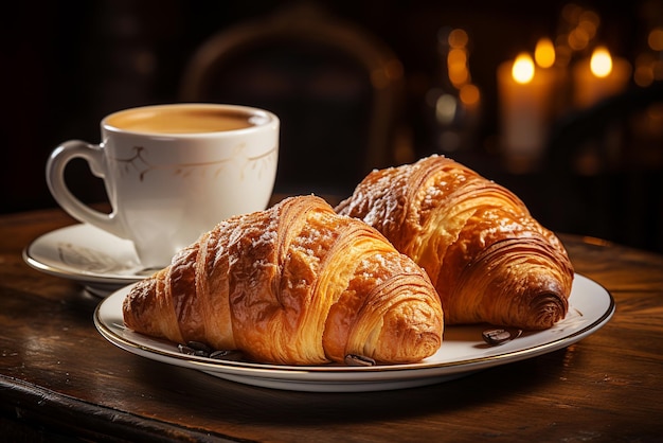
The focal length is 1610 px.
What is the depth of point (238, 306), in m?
0.674
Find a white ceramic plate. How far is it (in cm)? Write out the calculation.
Position in the image: (395, 376)
Endpoints: (111, 342), (607, 321)
Apparent size = sqrt((607 - 111)^2 + (342 - 321)^2) = 496 px
Physical size ≈ 20.8 cm
Distance = focal length * physical size / apparent size = 1610 * 20.8 / 496 = 67.5 cm
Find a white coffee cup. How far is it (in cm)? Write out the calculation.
Position in the image: (173, 172)
Endpoints: (54, 197), (276, 148)
Apparent size = sqrt((276 - 54)^2 + (197 - 148)^2) = 227 px
Physical size ≈ 12.0 cm
Distance = focal length * physical size / apparent size = 1610 * 12.0 / 227 = 85.1 cm
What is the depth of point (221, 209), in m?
0.850
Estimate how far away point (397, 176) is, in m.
0.758
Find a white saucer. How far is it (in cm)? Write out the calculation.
Position in the image: (87, 258)
Endpoints: (28, 246), (153, 271)
Apparent size = sqrt((153 - 28)^2 + (271 - 246)^2) = 127 px
Physical size ≈ 6.8 cm
Distance = focal length * physical size / apparent size = 1610 * 6.8 / 127 = 86.2 cm
